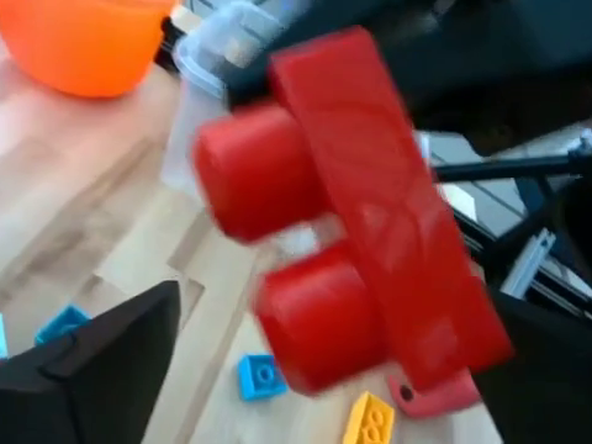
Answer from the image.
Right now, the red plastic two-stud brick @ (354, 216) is 4.7 centimeters from the gripper tips.
